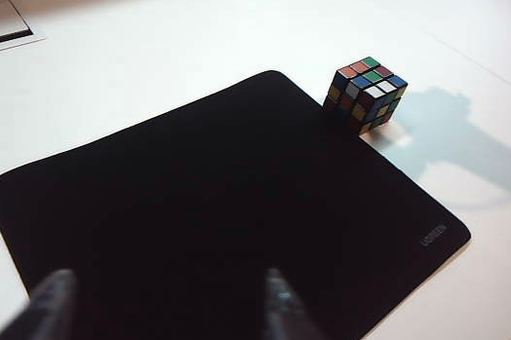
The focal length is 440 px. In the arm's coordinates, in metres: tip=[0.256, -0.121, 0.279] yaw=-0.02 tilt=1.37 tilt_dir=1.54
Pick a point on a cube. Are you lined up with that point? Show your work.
Cube: pixel (365, 92)
Where the gripper would land if lowered vertically: below the picture
Gap right in the picture: about 0.181 m
Gap up in the picture: about 0.330 m
Picture right, in the arm's axes = (cos(yaw), sin(yaw)) = (cos(-0.02), sin(-0.02)) = (1.000, -0.020)
Picture up, in the arm's axes = (-sin(yaw), cos(yaw)) = (0.020, 1.000)
Move = gap right * picture right + gap up * picture up = 0.181 * (1.000, -0.020) + 0.330 * (0.020, 1.000) = (0.188, 0.326) m
New position = tip + move = (0.256, -0.121) + (0.188, 0.326) = (0.444, 0.205) m
Length of the move = sqrt(0.188^2 + 0.326^2) = 0.376 m
Lined up (within 0.02 m)? 0.376 >= 0.02, so no
